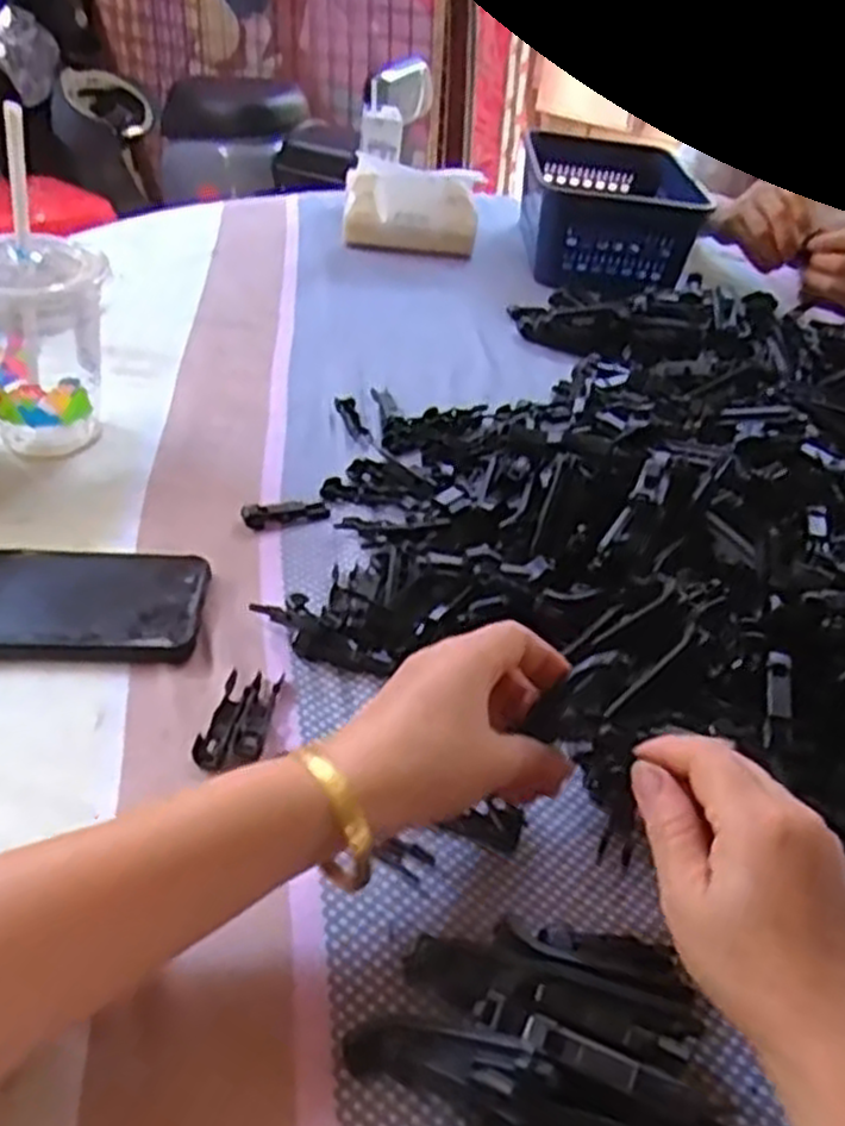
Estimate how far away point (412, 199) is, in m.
0.880
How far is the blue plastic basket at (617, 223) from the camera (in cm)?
92.9
